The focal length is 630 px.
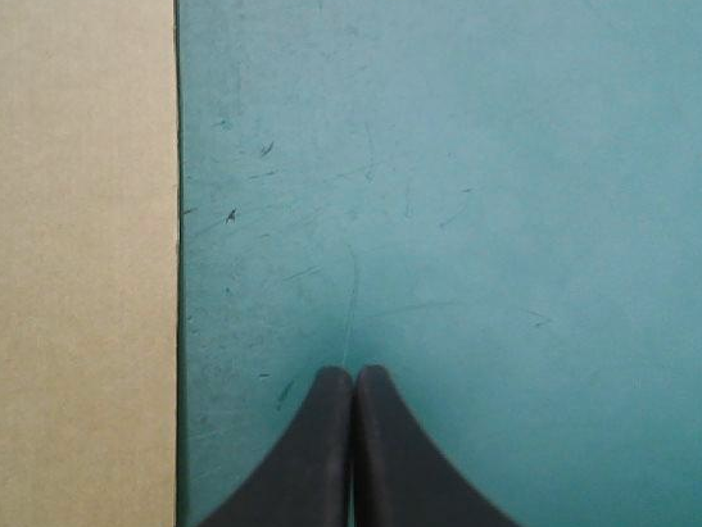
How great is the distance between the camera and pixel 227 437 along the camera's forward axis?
253 mm

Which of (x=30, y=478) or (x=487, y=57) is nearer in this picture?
(x=30, y=478)

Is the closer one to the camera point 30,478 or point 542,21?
point 30,478

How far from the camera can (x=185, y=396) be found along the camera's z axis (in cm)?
25.7

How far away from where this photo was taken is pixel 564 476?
253 mm

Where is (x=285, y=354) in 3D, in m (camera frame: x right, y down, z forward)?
(-0.027, 0.037, 0.258)

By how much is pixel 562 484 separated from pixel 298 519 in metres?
0.210

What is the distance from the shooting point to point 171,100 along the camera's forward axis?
27.1cm

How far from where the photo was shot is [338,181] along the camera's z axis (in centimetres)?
26.9

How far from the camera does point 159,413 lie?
249mm

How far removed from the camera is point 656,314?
0.865 ft

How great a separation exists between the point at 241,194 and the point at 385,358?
0.091 metres

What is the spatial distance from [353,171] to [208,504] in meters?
0.146

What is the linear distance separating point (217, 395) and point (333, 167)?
10.6 centimetres

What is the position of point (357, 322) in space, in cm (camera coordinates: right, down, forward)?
(0.3, 2.4, 26.0)

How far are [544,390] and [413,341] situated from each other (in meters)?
0.055

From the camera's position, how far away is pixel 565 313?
0.862 ft

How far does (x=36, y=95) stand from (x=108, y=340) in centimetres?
11.1

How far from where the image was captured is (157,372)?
0.252 m

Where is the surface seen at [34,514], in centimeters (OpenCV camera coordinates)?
(-12.0, 9.5, 24.4)
